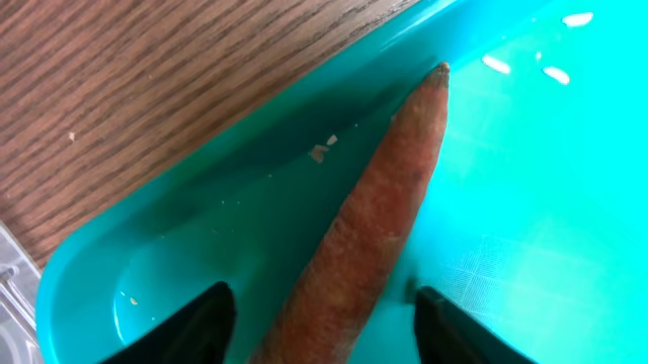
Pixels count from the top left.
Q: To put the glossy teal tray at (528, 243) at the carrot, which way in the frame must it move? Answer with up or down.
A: Down
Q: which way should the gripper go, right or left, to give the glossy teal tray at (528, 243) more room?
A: Left
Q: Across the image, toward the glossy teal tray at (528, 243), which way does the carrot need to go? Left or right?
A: Right
